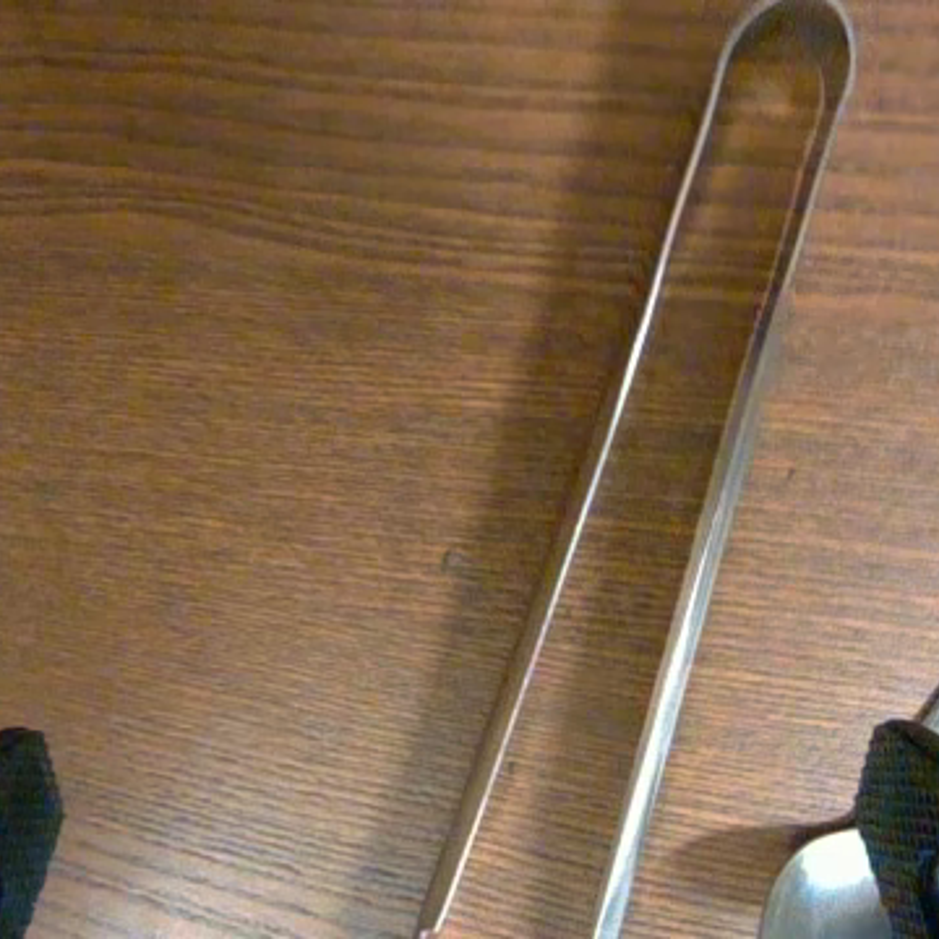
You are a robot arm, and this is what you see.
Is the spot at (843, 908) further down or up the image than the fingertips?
down

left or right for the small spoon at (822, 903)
right

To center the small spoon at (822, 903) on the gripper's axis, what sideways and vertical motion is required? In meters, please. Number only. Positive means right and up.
0.074, -0.084

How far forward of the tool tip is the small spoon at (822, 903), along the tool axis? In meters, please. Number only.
0.046

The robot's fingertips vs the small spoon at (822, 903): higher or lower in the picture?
higher

